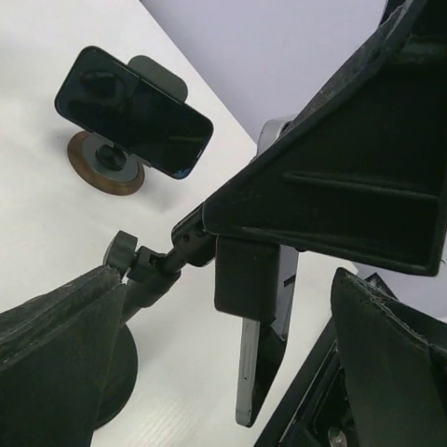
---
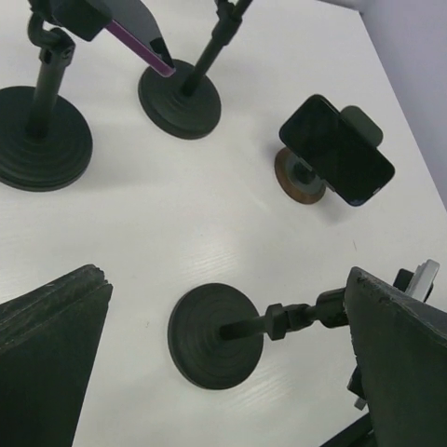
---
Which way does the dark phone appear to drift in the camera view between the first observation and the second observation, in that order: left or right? right
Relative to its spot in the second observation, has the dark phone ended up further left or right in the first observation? left
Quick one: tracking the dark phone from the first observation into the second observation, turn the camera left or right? right
